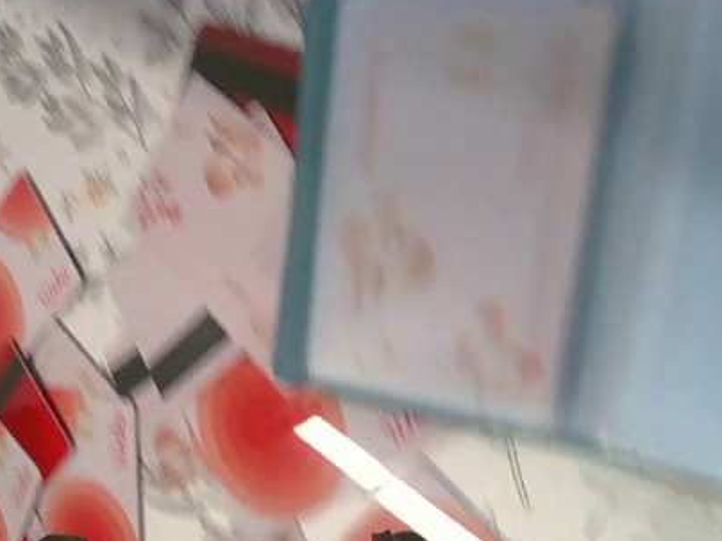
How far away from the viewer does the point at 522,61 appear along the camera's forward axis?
0.169 metres

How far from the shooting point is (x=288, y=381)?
0.667 feet

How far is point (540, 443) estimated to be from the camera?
7.26 inches

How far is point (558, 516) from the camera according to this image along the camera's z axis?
0.600 feet

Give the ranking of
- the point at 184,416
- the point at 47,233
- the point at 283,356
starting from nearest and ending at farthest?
the point at 283,356
the point at 184,416
the point at 47,233

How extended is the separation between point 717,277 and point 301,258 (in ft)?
0.298

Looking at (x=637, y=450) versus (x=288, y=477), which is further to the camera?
(x=288, y=477)

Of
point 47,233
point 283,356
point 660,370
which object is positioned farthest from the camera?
point 47,233

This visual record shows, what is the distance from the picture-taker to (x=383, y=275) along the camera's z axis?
184 millimetres

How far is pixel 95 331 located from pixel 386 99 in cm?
14.0

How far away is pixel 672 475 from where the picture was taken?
0.560 ft

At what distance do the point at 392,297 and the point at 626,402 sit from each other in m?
0.054

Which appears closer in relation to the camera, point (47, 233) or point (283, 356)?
point (283, 356)

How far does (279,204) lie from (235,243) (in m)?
0.020

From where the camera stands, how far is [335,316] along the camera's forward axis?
0.623ft

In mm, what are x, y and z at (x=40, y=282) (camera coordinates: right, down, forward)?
(-119, 4, 271)

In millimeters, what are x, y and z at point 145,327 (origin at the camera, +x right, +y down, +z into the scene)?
(-71, 19, 243)

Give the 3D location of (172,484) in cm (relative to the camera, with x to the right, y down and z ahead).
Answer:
(-6.2, 7.1, 24.3)

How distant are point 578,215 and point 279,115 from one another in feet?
0.285

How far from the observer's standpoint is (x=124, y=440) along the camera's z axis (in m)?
0.253

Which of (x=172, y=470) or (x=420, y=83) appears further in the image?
(x=172, y=470)

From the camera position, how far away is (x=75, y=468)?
0.267m

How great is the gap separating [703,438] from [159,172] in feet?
0.541
